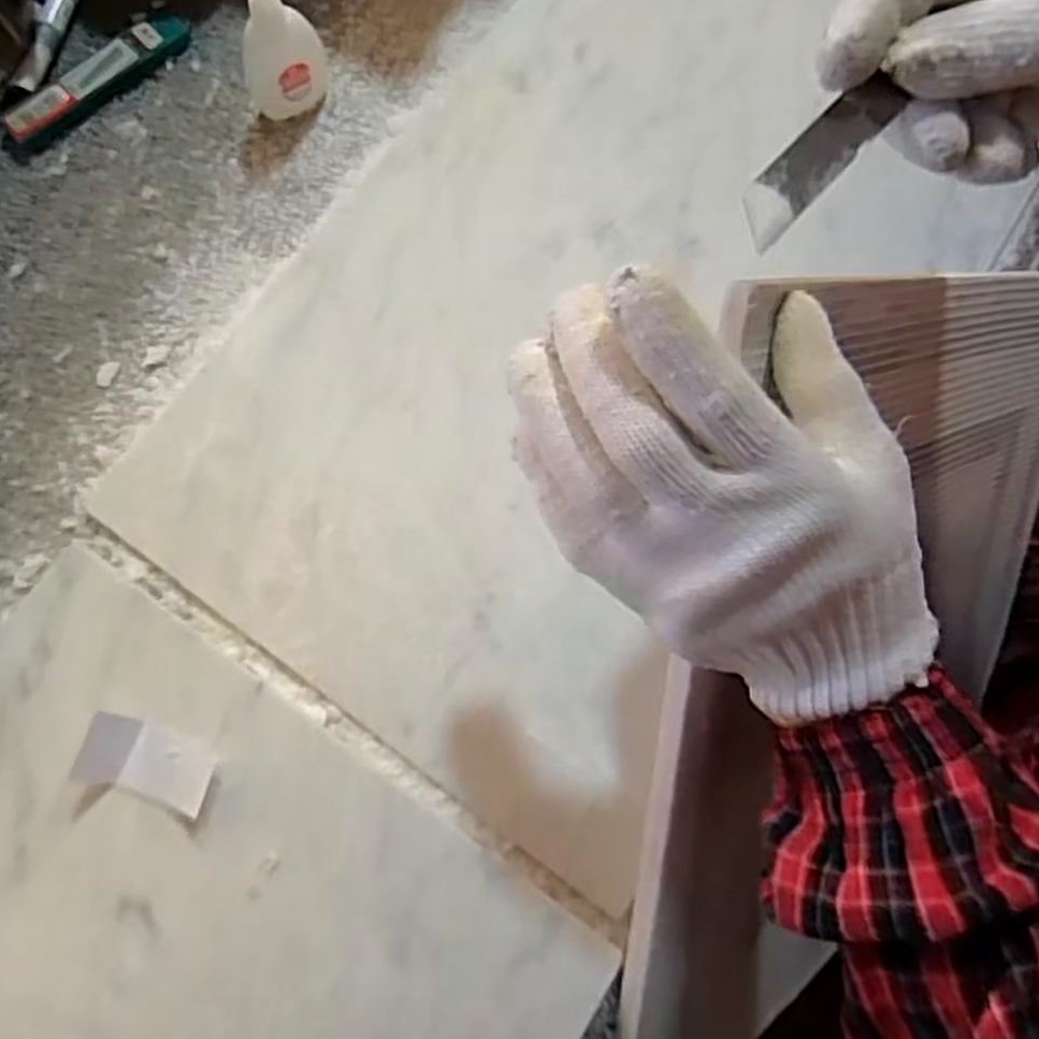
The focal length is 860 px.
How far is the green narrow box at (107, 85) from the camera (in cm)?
48.3
